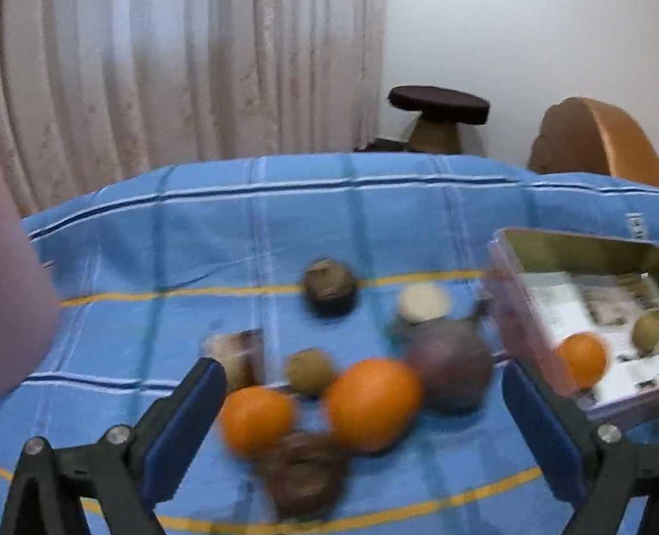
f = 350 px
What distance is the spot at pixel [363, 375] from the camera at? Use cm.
About 14.6 cm
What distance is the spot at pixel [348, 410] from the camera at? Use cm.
About 13.7 cm
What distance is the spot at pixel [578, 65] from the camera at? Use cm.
About 155.3 cm
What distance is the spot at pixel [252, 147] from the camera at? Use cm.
About 124.5 cm
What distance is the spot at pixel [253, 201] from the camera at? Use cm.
About 25.6 cm
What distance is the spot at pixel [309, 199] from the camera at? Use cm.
About 26.0 cm
